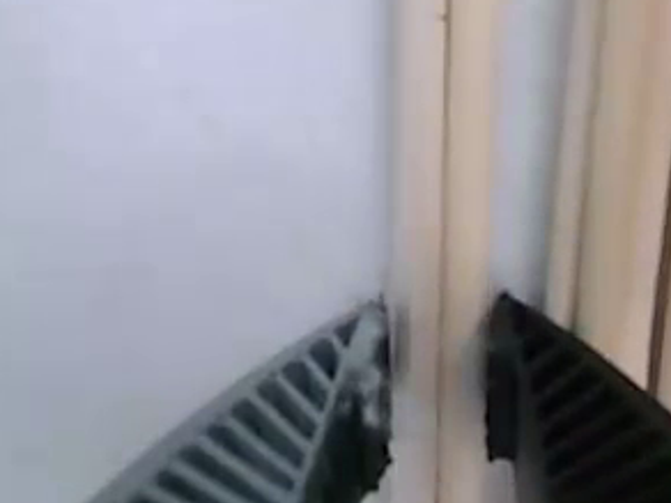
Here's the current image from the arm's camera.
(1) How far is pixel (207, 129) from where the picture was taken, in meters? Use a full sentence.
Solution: Seen from the camera, pixel (207, 129) lies at a depth of 0.128 m.
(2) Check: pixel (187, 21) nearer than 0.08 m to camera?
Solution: no
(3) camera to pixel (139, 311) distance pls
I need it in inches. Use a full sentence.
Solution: The camera sees pixel (139, 311) at a depth of 5.5 in.
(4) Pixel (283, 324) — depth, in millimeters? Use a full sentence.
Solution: The estimated depth of pixel (283, 324) from the camera is 135 mm.
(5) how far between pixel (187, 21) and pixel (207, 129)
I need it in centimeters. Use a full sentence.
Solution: Going straight from pixel (187, 21) to pixel (207, 129) covers 1.3 cm.
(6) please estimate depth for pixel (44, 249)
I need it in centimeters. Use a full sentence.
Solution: From where the picture was taken, pixel (44, 249) is about 13.8 cm away.
